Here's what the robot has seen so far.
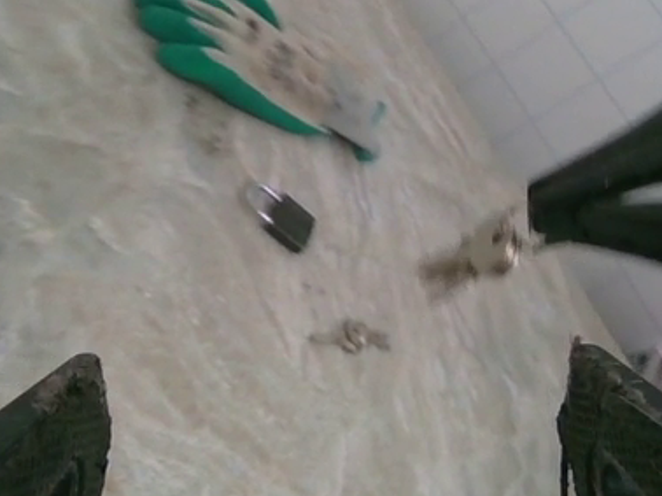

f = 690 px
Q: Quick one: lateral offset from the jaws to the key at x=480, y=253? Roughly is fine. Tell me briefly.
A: It's 2 in right.
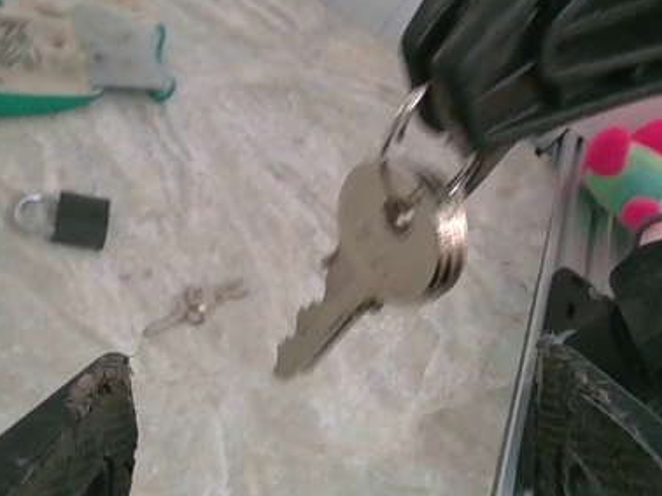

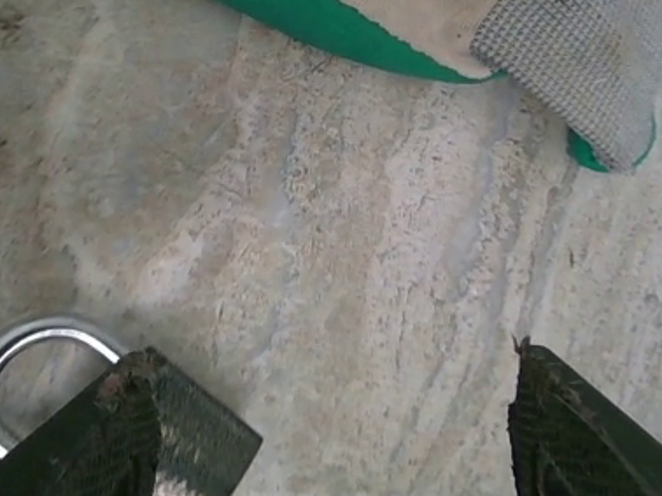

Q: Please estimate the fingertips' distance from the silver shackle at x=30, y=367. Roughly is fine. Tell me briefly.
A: It's 2 in.
